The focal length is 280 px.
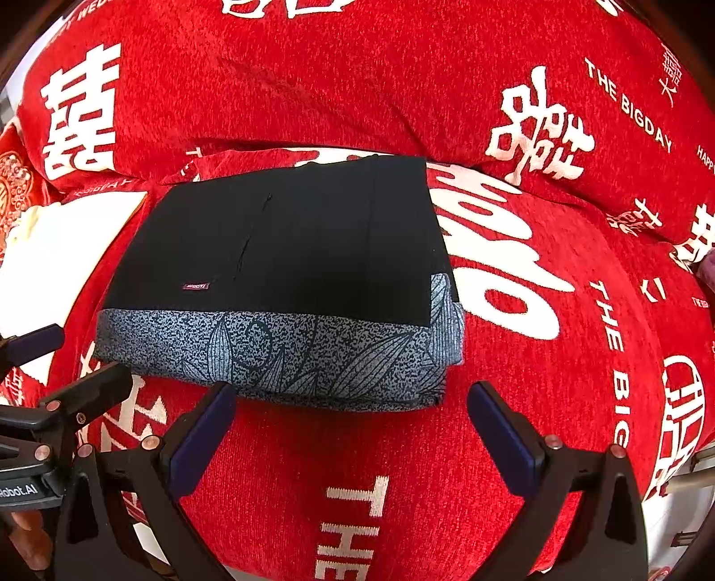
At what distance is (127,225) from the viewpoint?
12.32 inches

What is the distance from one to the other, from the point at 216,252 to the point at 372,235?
0.358 feet

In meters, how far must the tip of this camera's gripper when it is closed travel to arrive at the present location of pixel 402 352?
0.029

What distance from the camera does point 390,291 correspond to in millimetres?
155

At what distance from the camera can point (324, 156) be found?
1.161 ft

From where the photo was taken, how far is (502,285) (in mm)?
231

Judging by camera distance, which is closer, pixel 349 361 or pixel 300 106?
pixel 349 361

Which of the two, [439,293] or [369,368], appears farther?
[439,293]

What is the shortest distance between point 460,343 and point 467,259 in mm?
131

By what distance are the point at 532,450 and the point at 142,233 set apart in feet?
1.018

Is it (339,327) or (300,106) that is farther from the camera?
(300,106)

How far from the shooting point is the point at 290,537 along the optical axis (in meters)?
0.138

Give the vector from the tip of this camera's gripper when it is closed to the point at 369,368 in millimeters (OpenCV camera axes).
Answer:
(8, -5, 5)

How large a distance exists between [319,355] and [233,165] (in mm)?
342

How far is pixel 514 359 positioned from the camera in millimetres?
193

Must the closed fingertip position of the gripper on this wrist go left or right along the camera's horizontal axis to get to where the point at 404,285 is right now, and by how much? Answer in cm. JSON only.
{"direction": "right", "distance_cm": 2.9}

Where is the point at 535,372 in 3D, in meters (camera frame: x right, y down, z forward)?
(0.152, 0.056, 0.186)

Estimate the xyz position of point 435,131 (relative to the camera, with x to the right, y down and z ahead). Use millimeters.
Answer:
(117, -239, 312)

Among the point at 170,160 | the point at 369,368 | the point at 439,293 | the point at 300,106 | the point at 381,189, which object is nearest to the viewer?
the point at 369,368

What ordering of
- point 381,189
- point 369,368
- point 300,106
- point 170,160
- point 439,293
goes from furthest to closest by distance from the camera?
1. point 170,160
2. point 300,106
3. point 381,189
4. point 439,293
5. point 369,368

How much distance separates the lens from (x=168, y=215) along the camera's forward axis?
0.210 metres

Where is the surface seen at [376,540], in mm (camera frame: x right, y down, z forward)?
(17, 161, 137)

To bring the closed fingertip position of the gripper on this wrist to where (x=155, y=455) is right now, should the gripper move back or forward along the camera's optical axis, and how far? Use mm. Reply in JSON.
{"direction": "back", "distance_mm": 72}

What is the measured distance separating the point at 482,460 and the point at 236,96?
19.76 inches

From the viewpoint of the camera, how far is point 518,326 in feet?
0.684

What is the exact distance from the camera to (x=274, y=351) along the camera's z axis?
142 millimetres

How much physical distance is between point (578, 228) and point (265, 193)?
0.444 meters
